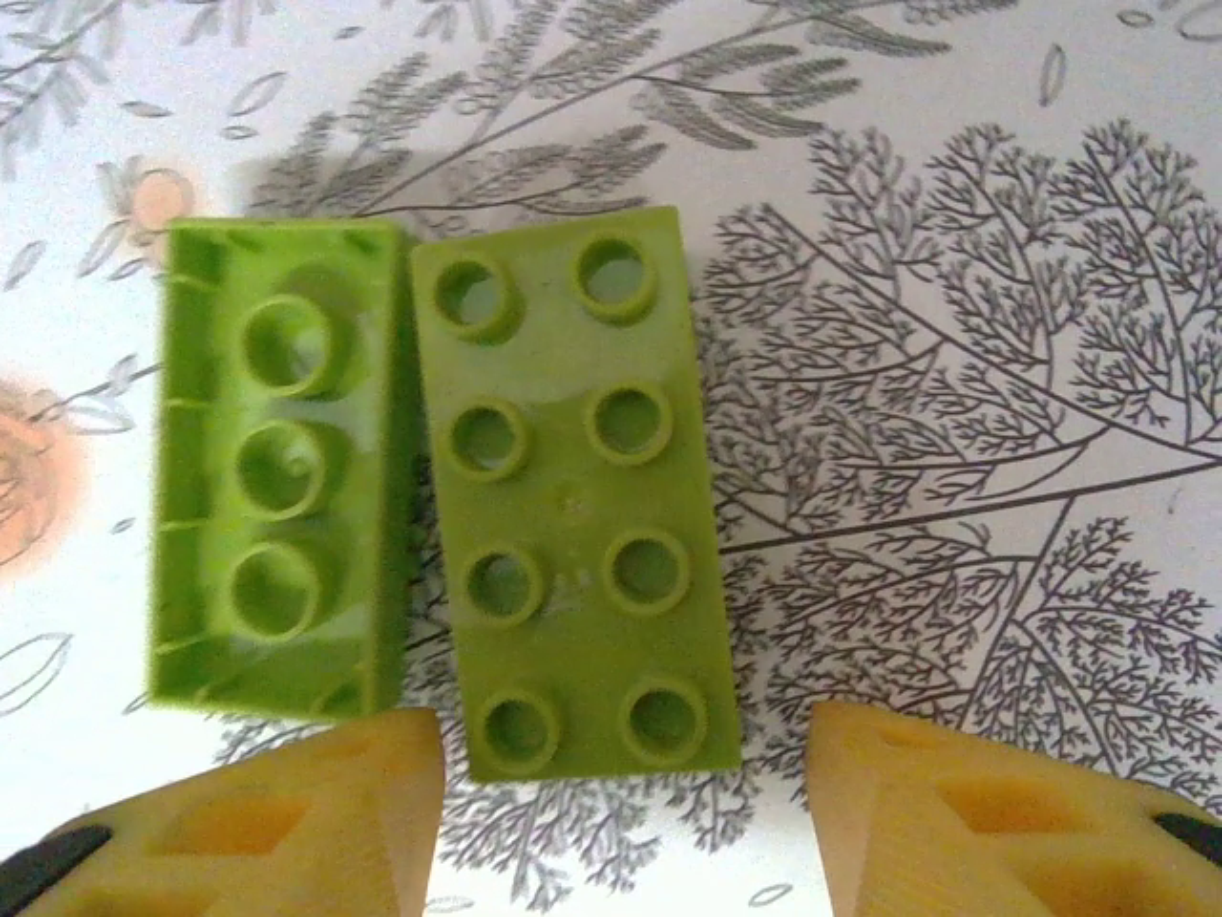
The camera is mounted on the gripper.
<question>Would a 0.6 in slot accommodate the studs-up lime lego at (558,342) widthwise?</question>
<answer>no</answer>
